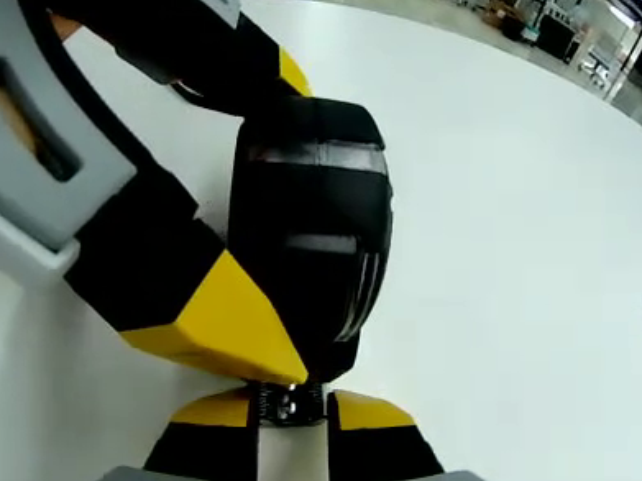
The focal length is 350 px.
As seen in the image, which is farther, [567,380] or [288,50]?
[288,50]

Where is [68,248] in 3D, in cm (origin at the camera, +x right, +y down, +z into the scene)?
(-3.9, 0.2, 4.3)

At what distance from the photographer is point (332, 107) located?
0.095 m

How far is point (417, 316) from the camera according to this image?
0.525ft

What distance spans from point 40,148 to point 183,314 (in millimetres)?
37

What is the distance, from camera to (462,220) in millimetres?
203

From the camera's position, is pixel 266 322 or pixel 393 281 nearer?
pixel 266 322

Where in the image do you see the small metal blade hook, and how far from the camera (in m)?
(286, 399), 0.114 m

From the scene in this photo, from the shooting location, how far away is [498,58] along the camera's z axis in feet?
1.399

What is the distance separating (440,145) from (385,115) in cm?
4.8

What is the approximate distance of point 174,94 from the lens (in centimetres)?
22.5

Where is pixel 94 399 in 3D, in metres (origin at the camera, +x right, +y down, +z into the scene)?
(-0.090, 0.066, 0.108)

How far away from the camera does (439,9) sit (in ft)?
10.335

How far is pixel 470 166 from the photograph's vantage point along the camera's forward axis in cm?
23.7

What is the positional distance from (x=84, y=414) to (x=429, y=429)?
14.3 centimetres

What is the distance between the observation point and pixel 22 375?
10.1 cm

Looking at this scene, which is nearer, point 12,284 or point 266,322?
point 266,322

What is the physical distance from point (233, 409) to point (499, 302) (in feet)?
0.493
